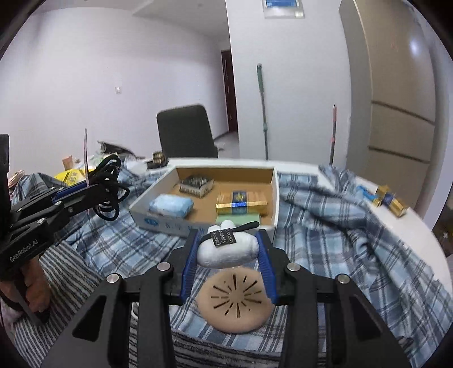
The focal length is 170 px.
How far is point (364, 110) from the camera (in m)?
0.692
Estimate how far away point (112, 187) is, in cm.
13.9
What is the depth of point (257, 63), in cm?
111.0
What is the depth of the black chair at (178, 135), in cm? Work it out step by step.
Actual size ≈ 38.0 cm
Edge pixels: (159, 139), (211, 130)
Apparent size = sqrt((211 - 159)^2 + (139 - 130)^2) = 53 px
Depth = focal length * actual size / apparent size = 170 * 38.0 / 53 = 121.9 cm
